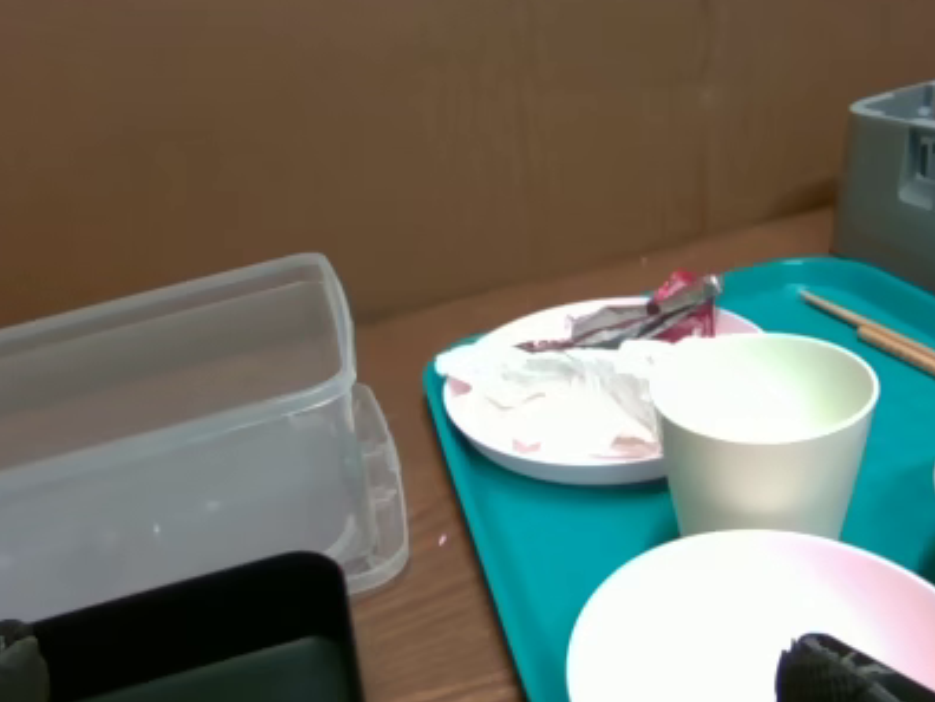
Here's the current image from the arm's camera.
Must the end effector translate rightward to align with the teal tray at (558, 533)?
yes

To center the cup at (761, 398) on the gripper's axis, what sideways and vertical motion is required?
You'd move 13.7 centimeters right and 6.2 centimeters down.

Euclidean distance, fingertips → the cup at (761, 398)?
24.9 centimeters in a straight line.

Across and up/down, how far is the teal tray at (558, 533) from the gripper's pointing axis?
It's 6.8 centimeters right and 14.5 centimeters down.

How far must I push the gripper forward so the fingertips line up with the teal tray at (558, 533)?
Around 22.4 centimeters forward.

